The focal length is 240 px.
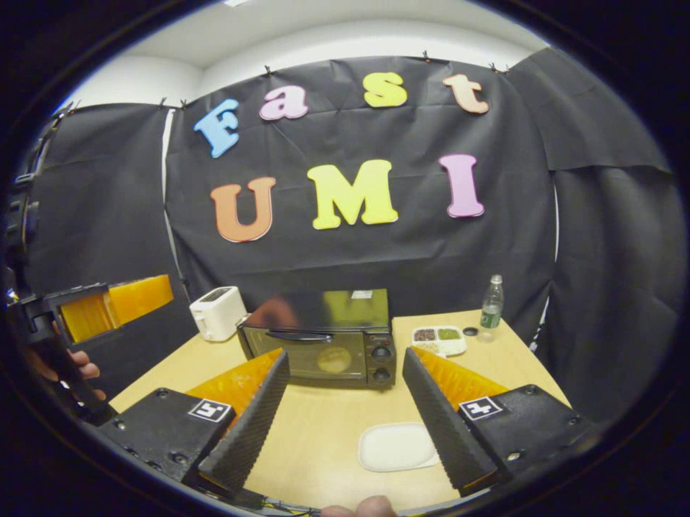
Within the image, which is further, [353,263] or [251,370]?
[353,263]

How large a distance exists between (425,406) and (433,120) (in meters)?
1.162

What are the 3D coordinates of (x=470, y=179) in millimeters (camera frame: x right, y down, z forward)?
(544, -391, 845)

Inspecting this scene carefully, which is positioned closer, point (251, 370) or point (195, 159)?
point (251, 370)

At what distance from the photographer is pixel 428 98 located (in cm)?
80.7

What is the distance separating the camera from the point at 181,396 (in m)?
0.062

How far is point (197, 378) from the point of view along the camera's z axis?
463mm

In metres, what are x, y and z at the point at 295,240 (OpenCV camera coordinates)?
(-0.214, -0.091, 0.989)

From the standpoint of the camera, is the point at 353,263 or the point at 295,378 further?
the point at 353,263

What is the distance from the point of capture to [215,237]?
94.3 centimetres

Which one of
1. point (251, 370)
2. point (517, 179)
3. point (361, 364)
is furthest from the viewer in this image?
point (517, 179)

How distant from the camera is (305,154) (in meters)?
0.932

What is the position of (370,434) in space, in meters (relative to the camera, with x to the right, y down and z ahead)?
(0.050, 0.380, 0.316)

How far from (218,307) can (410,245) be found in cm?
79.1

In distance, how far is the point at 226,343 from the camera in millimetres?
667

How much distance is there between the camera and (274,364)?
0.395 feet

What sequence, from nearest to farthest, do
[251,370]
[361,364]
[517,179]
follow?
[251,370]
[361,364]
[517,179]

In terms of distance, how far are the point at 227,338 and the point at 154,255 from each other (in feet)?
1.941

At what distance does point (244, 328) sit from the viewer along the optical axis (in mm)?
460

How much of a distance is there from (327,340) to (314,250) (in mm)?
620

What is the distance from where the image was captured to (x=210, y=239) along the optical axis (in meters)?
0.935

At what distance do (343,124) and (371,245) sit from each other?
0.646 m

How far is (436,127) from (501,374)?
42.98 inches
